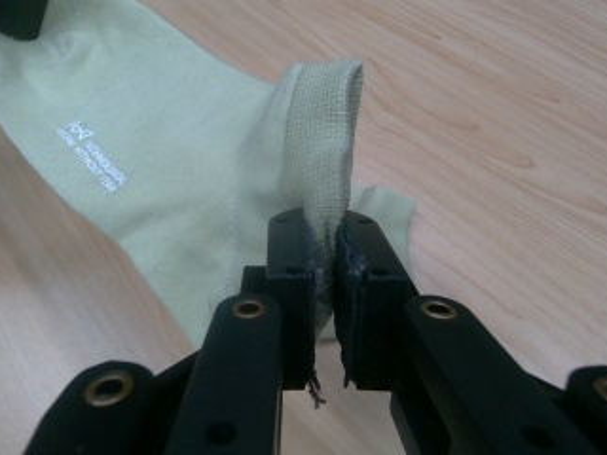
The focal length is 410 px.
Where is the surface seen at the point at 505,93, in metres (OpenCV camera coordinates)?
(0.143, -0.095, 0.300)

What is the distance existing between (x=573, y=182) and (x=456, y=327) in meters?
0.247

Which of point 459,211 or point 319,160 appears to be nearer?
point 319,160

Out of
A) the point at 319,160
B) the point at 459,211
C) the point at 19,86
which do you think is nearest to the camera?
the point at 319,160

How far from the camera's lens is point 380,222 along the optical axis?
0.809 ft

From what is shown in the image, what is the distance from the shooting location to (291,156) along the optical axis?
9.8 cm

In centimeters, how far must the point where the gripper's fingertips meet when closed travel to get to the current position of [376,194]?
15.2

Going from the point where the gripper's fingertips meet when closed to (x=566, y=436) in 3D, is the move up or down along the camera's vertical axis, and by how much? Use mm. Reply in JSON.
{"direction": "down", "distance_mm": 17}

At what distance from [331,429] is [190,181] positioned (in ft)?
0.456

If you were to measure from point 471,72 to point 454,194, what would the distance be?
0.367 ft

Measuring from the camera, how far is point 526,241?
24.3 centimetres

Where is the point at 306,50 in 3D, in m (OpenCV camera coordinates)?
(0.002, -0.138, 0.320)

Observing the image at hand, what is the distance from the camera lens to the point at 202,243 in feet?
0.360

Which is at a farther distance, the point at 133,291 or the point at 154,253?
the point at 133,291

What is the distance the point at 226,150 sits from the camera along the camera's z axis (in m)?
0.122

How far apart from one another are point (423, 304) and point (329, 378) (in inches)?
5.72

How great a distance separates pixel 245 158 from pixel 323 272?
0.039 metres

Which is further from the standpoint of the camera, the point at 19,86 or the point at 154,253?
the point at 19,86

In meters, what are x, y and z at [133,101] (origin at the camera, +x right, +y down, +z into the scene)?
(-0.061, -0.045, 0.144)

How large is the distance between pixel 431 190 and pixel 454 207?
0.056 feet

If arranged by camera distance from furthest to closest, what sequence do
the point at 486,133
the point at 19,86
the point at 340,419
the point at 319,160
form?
the point at 486,133, the point at 340,419, the point at 19,86, the point at 319,160

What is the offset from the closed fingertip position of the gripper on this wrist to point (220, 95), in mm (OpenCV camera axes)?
(-30, -51, 24)

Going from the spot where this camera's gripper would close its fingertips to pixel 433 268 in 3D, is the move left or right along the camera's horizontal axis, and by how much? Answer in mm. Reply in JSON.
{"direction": "right", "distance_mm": 70}

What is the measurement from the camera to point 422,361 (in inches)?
2.50

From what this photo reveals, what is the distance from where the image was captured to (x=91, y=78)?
0.156m

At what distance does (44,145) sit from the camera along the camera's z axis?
0.139 metres

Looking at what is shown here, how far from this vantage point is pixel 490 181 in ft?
0.865
